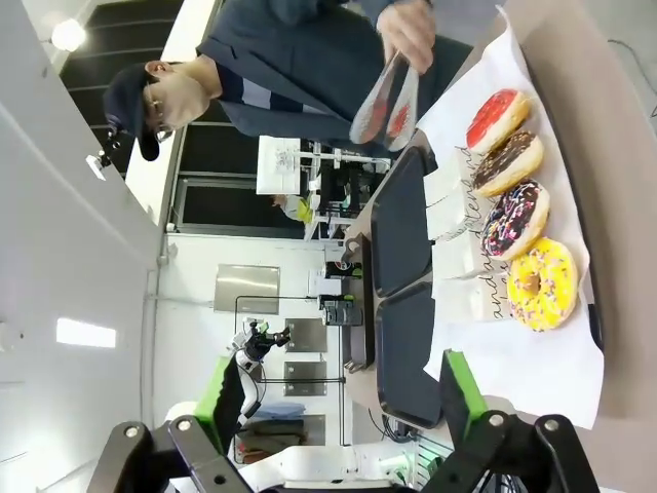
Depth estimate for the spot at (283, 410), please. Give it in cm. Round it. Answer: 351cm
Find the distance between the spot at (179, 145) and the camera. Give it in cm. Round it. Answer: 398cm
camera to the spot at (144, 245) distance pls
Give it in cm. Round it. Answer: 330cm
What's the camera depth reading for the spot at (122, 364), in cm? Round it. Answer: 278cm
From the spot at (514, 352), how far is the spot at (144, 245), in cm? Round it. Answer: 355cm
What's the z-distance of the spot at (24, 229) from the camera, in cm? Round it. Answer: 159cm
